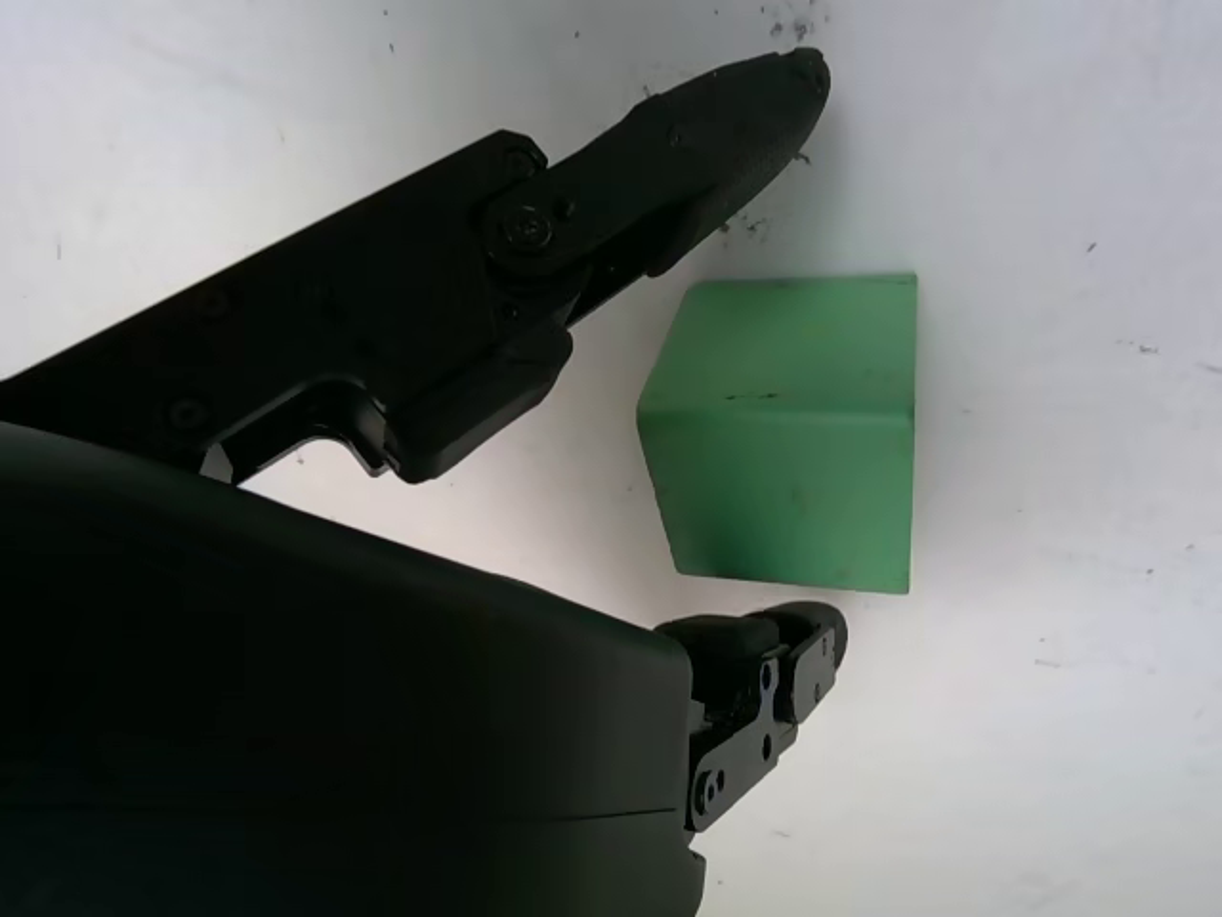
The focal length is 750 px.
The estimated depth of the green block at pixel [791, 428] from the camera is 13.4 centimeters.
The real width of the green block at pixel [791, 428] is roughly 4.9 centimeters.
